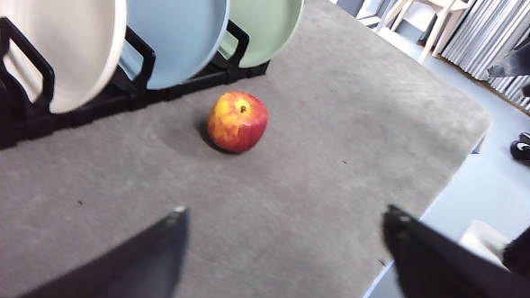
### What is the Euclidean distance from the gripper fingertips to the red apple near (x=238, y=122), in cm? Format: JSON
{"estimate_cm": 36.4}

